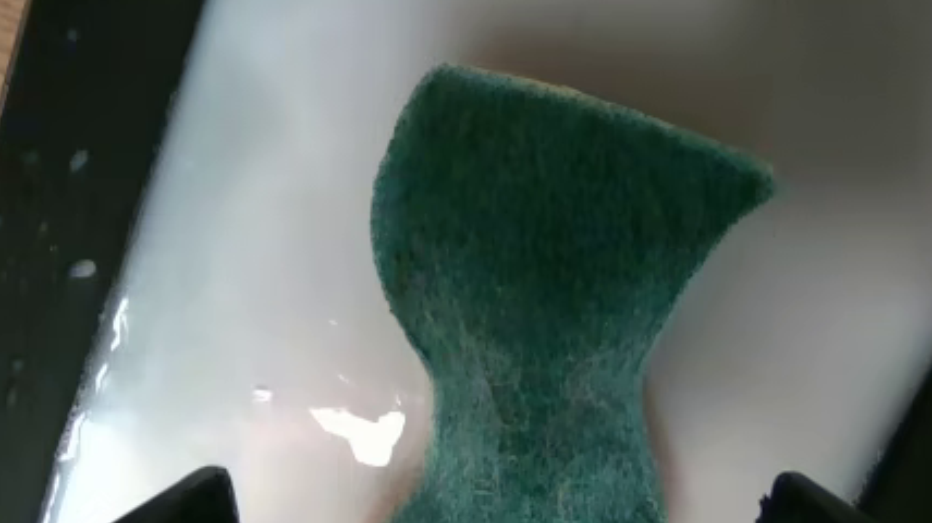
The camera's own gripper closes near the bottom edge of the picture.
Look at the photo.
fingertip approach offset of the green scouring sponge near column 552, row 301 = 3.3 centimetres
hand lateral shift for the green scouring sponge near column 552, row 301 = Right by 0.9 centimetres
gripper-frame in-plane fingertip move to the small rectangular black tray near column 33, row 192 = Left by 8.9 centimetres and up by 2.4 centimetres
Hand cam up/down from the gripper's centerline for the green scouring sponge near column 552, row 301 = Up
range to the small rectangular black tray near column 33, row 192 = 13.5 centimetres
